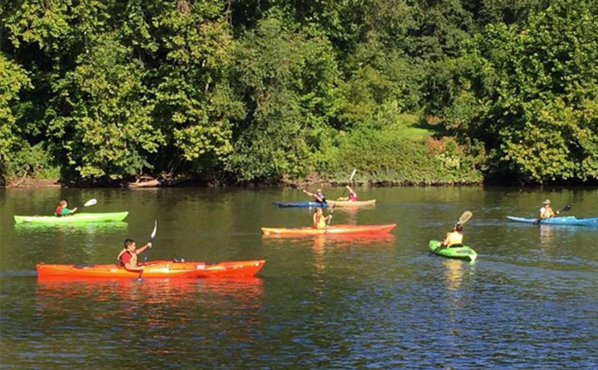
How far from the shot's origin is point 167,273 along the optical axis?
30.2 meters

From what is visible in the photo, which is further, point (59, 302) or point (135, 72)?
point (135, 72)

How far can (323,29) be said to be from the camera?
232 feet

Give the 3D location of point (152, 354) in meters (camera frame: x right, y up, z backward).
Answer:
(-3.59, -4.16, -22.11)

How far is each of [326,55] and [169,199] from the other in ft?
62.5

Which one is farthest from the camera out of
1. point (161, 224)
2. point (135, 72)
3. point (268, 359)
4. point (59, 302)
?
point (135, 72)

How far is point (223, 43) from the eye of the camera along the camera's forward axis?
200 feet

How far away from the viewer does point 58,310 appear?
26.1 meters

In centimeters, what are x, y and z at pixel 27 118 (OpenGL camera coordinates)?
(-1959, 478, -6481)

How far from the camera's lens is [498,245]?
37.6m

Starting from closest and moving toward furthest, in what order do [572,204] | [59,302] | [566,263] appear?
[59,302], [566,263], [572,204]

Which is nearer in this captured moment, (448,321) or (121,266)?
(448,321)

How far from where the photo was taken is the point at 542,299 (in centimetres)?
2767

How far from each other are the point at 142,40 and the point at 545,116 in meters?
28.5

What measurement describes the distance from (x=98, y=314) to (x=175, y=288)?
3829 millimetres

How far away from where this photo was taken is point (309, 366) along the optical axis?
2116 centimetres

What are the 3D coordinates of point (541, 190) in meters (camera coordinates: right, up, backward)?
(16.51, -0.40, -61.38)

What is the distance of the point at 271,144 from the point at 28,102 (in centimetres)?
1802

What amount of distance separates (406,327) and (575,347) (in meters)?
4.43

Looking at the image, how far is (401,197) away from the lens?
189 feet

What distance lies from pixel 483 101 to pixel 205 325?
4873 cm

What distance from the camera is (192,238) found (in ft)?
128

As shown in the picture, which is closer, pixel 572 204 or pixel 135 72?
pixel 572 204
